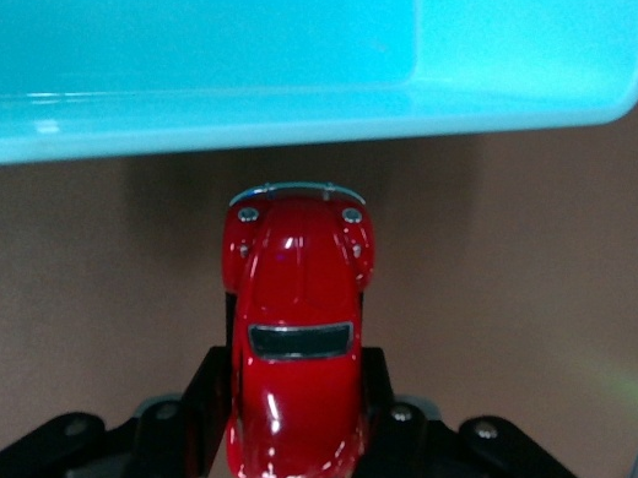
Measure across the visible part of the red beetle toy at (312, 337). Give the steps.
Real span ≈ 3.7 cm
Endpoints: (228, 337), (360, 337)
Apparent span = 360 - 228 = 132 px
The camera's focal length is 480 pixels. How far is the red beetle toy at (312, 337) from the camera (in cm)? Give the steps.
Depth = focal length × real span / apparent span = 480 × 3.7 / 132 = 13.5 cm
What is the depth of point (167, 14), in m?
0.160
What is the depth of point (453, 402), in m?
0.243
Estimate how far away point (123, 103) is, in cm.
14.7
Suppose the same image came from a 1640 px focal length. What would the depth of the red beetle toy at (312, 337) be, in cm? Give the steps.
Depth = focal length × real span / apparent span = 1640 × 3.7 / 132 = 46.0 cm
